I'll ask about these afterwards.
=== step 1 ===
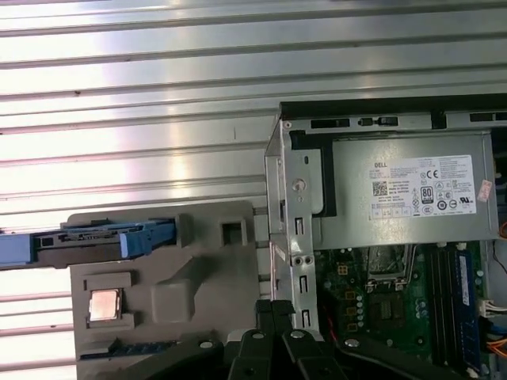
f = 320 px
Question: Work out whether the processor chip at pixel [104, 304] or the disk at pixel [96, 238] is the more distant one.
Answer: The processor chip

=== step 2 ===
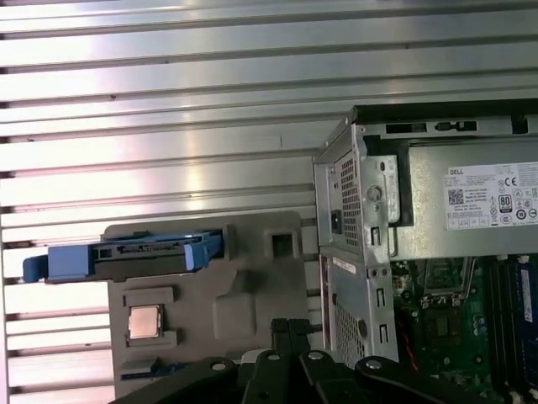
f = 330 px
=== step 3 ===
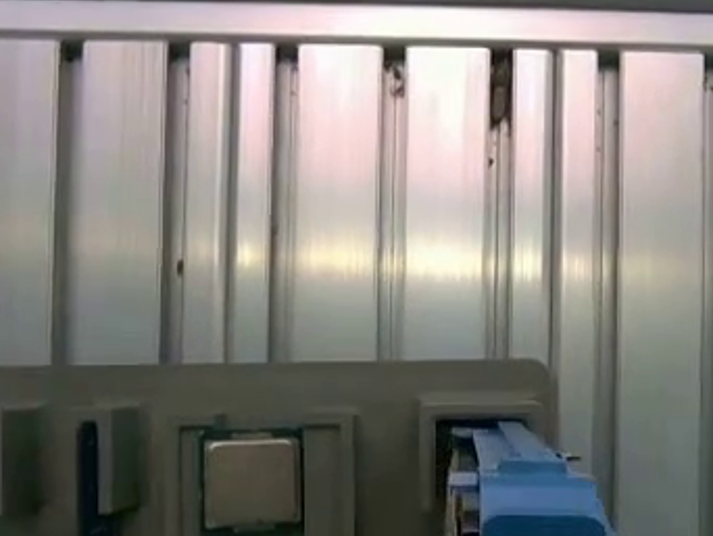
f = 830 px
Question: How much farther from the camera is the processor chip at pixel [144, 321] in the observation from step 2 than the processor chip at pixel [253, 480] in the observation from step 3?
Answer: 6.8 cm

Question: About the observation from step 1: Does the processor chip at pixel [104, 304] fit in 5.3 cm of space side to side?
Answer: Yep

